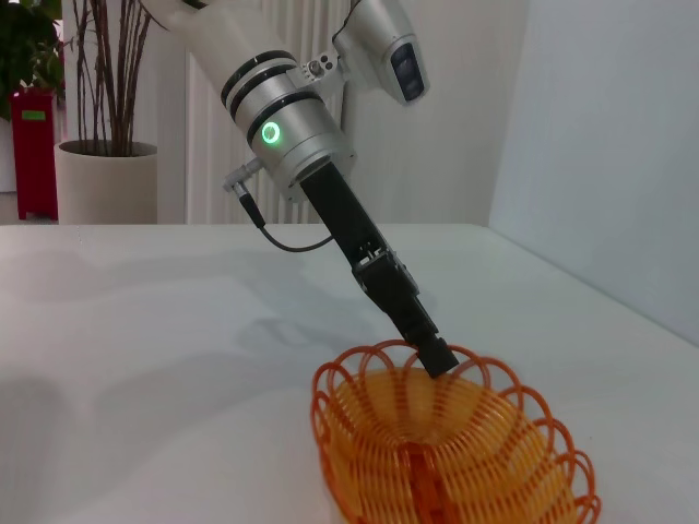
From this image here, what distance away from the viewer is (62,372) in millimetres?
439

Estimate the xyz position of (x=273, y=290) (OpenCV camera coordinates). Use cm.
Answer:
(-7.6, 2.5, 60.4)

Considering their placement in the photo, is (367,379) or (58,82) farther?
(58,82)

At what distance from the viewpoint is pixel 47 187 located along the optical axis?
2.774 metres

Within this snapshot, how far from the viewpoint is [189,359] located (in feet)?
1.540

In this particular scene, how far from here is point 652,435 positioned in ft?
1.437

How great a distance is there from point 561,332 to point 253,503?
13.47 inches

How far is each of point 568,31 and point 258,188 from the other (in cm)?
120.3

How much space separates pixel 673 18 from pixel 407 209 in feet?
2.922

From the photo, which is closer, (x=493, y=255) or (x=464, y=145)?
(x=493, y=255)

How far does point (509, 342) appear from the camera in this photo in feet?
1.809

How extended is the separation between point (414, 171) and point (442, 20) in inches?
12.25

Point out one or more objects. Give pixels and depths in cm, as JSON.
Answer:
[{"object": "potted plant", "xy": [104, 131], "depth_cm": 238.4}, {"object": "basket", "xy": [453, 450], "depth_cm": 36.4}]

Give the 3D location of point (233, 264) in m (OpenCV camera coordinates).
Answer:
(-0.123, 0.001, 0.657)

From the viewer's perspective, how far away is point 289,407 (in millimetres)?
424

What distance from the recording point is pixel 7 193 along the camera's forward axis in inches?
113.91

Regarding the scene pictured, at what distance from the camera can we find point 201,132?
1745mm

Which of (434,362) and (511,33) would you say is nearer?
(434,362)
